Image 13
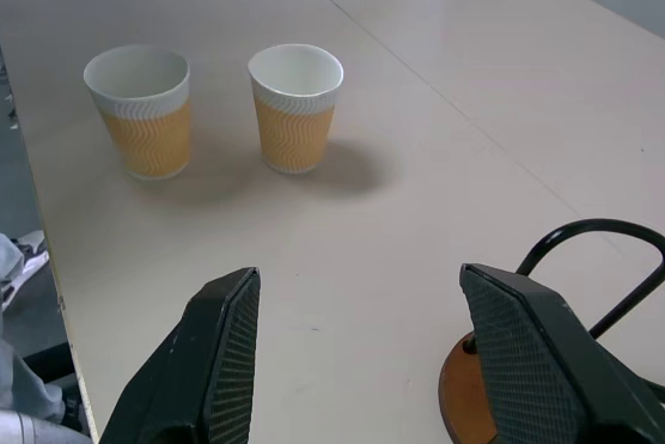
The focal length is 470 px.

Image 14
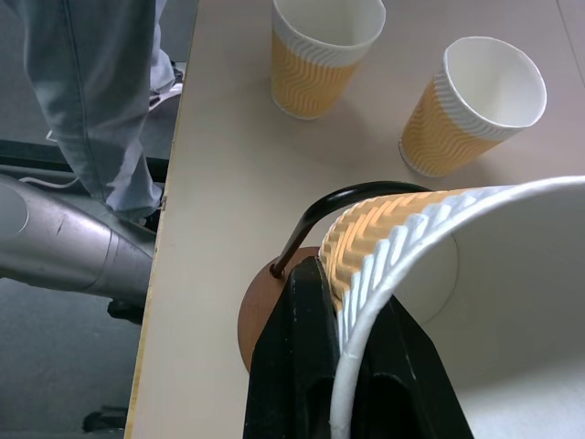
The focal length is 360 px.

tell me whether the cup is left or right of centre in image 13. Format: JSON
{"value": "left"}
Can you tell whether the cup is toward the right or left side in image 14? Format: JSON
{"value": "right"}
